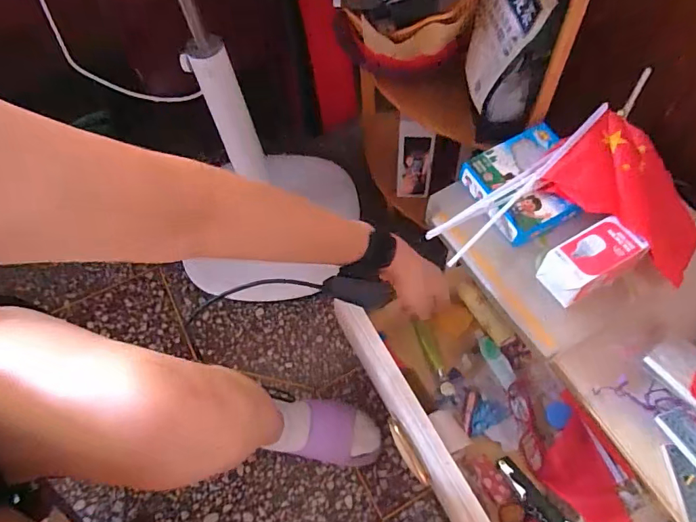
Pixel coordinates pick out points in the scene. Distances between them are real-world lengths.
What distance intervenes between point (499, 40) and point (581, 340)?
0.418 m

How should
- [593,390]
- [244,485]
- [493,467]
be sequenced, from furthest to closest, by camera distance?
[244,485] > [493,467] > [593,390]

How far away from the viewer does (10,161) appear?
0.222 metres

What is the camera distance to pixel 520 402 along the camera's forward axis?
634 mm

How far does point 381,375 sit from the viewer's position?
590mm

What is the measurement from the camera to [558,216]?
0.521 m

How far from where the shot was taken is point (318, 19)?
38.45 inches

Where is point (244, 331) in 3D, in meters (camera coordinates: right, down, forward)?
(-0.214, 0.152, 0.911)

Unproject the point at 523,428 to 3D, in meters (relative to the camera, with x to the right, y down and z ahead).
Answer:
(0.262, 0.251, 0.620)

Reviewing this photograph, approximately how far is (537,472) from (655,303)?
0.897ft

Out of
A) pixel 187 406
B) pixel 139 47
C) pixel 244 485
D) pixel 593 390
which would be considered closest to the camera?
pixel 187 406

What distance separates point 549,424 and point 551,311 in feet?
0.716

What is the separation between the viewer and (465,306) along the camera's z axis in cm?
71.4

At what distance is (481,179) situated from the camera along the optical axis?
554 millimetres

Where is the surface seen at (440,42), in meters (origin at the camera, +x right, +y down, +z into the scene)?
(0.139, -0.317, 0.678)

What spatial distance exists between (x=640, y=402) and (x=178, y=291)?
87.4 cm

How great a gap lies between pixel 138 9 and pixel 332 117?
1.451 feet

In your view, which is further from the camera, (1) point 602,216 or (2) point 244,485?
(2) point 244,485

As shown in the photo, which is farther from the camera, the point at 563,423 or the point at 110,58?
the point at 110,58

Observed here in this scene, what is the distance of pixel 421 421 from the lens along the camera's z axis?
0.529m

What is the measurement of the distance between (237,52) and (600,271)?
0.930m

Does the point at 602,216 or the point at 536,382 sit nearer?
the point at 602,216

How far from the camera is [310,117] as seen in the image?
113.0cm
